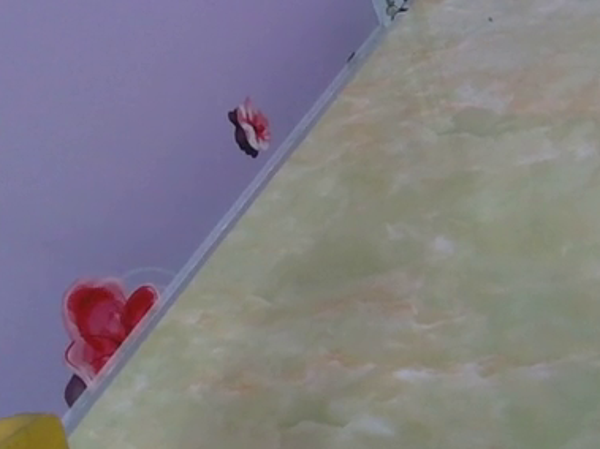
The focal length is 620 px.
Operator: Checking: how far is the spot at pixel (192, 358) from my camera right now (centimetres)? Roughly is fine.
Robot: ~30cm
Operator: Find the distance between the spot at pixel (108, 448) and the camera. In centimetres, please. Roughly is fine.
Robot: ~28cm
Operator: If you stretched a string from the spot at pixel (494, 124) straight to the spot at pixel (295, 343), how long would it be (centimetres)? Roughly is fine.
Robot: ~17cm
Operator: Guess how far the spot at pixel (423, 120) is from the lens. In centimetres, please. Roughly is fine.
Robot: ~37cm
Operator: Which is at a greater distance from the camera, the spot at pixel (295, 343) or the spot at pixel (315, 13)?
Robot: the spot at pixel (315, 13)
Operator: I'd like to know which is nearer the camera: the spot at pixel (494, 124) or the spot at pixel (301, 386).
Robot: the spot at pixel (301, 386)
Operator: Q: distance between the spot at pixel (301, 386) and the spot at pixel (315, 13) (centimetres)? Roughly is fine.
Robot: ~36cm
Operator: Determine the distance from the spot at pixel (192, 358) to the spot at pixel (423, 120). In centimetres, please. Roughly is fine.
Robot: ~19cm
